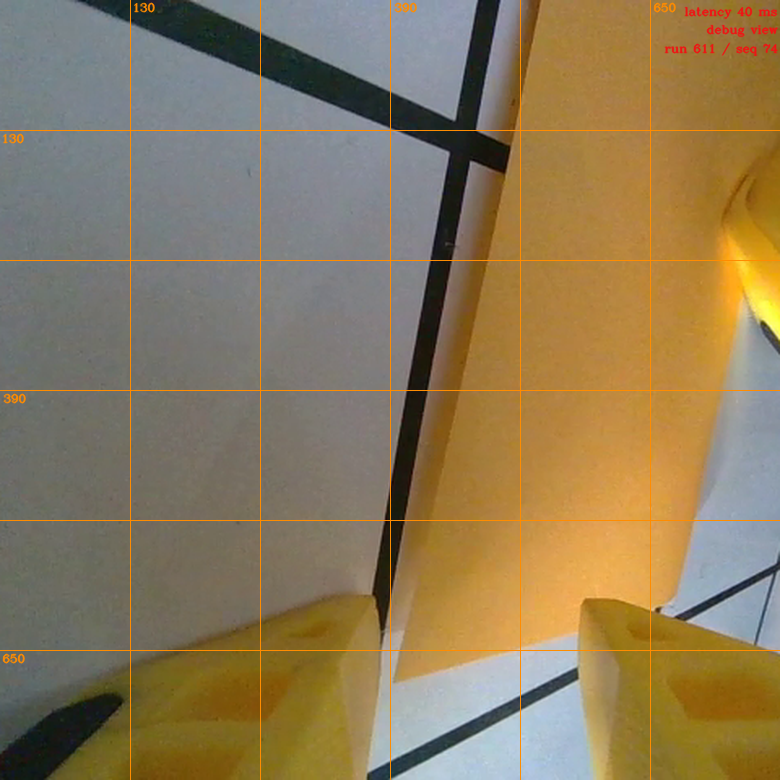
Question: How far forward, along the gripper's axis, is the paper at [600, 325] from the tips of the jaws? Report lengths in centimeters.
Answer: 4.3

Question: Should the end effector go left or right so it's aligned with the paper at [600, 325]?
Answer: right

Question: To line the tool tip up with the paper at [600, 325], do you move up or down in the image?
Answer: up

